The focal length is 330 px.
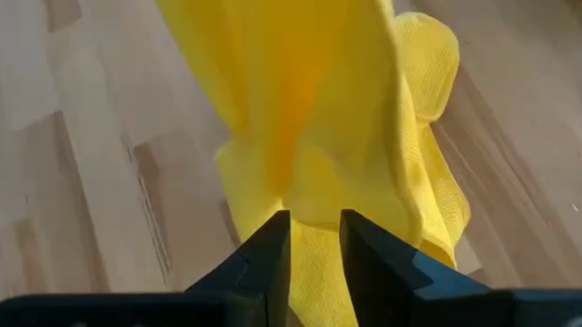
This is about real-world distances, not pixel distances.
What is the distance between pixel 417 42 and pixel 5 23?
1.073ft

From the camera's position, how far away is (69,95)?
0.808 feet

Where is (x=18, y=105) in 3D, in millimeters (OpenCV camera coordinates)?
(-212, -45, 250)

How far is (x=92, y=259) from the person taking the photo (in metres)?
0.217

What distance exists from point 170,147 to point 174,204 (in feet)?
0.131

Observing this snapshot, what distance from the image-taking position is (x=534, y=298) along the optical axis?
0.036 m

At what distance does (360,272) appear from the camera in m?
0.084

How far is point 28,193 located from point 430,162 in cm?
27.9

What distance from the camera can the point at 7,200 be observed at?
234mm

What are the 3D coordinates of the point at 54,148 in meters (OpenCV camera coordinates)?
(-0.175, -0.011, 0.238)

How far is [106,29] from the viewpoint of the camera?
10.05 inches

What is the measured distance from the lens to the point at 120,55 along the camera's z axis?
24.9 cm

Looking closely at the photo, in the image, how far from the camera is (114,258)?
0.708 feet

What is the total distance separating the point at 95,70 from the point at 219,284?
9.89 inches

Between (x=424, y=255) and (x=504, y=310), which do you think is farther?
(x=424, y=255)

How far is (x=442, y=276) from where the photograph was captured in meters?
0.063

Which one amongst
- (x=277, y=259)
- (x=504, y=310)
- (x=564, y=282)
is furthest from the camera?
(x=564, y=282)

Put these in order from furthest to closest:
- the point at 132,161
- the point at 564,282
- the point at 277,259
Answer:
the point at 132,161 → the point at 564,282 → the point at 277,259

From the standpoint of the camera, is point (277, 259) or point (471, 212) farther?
point (471, 212)

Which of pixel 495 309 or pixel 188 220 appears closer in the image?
pixel 495 309

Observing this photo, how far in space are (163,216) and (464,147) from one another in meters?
0.199

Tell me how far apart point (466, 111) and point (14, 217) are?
0.320 meters

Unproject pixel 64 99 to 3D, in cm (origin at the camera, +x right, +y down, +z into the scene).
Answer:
(-17.3, -4.9, 24.7)
